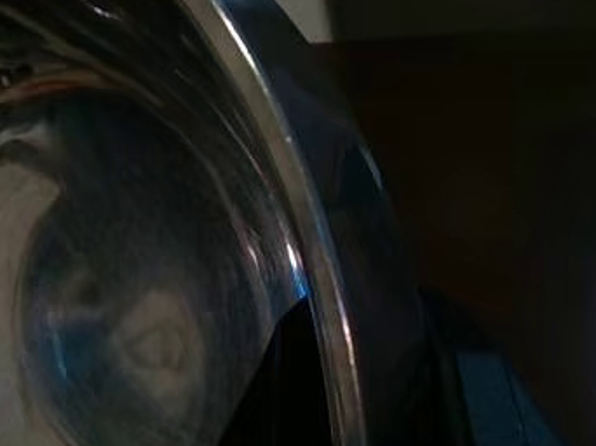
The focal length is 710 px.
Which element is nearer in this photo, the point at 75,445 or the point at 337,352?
the point at 337,352

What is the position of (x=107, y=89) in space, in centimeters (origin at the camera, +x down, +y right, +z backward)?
(-2.4, -3.4, -12.7)

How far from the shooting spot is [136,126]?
12.6cm

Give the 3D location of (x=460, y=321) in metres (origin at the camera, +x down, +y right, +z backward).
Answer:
(0.012, 0.019, -0.084)

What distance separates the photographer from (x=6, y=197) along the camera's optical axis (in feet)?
0.470

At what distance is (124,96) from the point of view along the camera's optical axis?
0.125 m

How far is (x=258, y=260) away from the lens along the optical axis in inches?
4.59

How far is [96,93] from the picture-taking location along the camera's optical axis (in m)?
0.129

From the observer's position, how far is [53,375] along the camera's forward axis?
0.141 m

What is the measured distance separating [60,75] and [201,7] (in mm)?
73

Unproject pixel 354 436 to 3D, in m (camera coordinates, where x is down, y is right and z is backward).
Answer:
(0.021, 0.005, -0.068)

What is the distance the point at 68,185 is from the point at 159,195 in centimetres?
2.3

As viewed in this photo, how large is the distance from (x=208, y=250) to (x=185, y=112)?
0.024 m

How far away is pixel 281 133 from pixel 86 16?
2.65 inches

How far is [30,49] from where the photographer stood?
132 millimetres

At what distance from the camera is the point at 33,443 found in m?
0.144

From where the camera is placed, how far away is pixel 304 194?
0.067 meters

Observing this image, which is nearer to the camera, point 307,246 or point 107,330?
point 307,246

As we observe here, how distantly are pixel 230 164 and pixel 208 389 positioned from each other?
0.133 feet

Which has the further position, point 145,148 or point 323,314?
point 145,148
